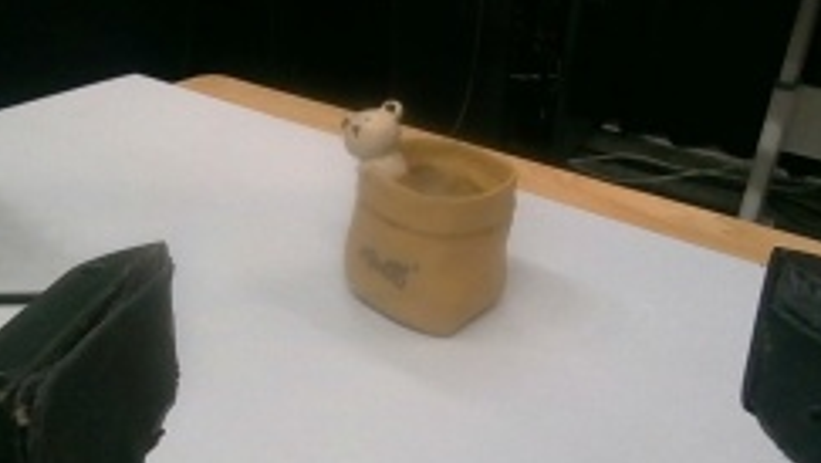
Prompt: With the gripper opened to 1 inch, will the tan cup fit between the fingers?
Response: No

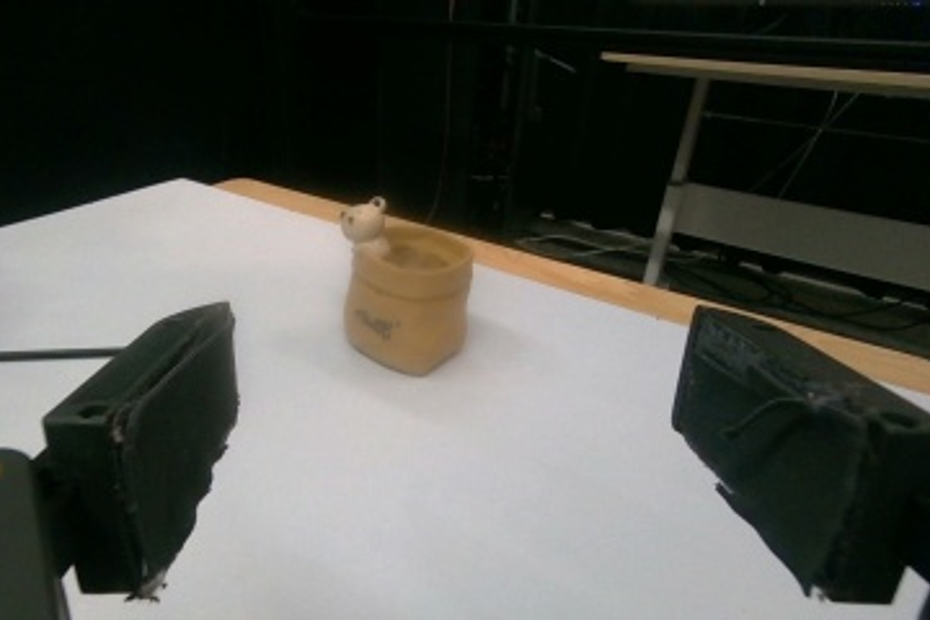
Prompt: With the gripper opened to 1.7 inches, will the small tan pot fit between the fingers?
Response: No

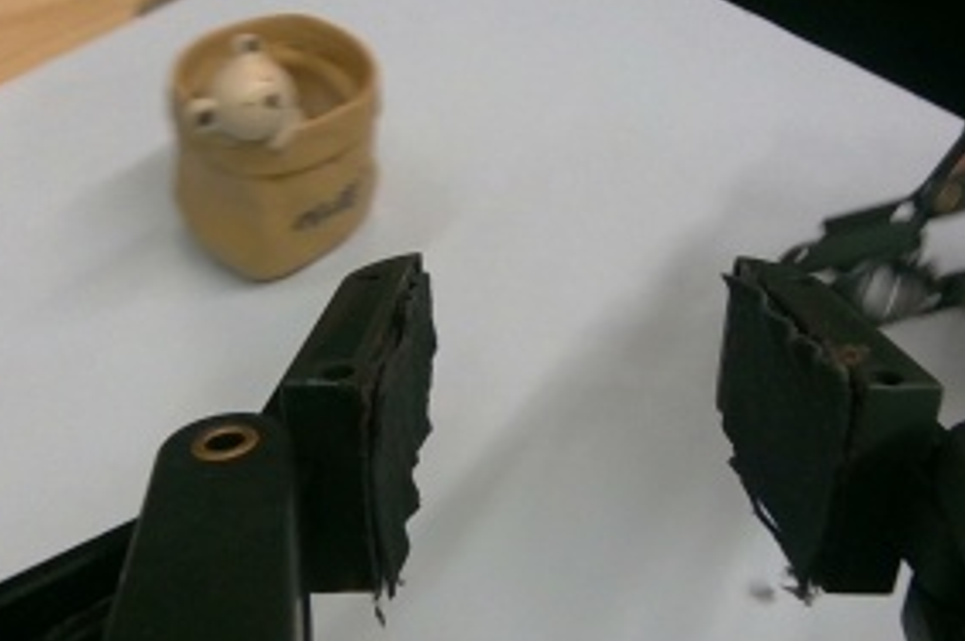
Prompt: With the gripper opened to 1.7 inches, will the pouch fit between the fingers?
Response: No

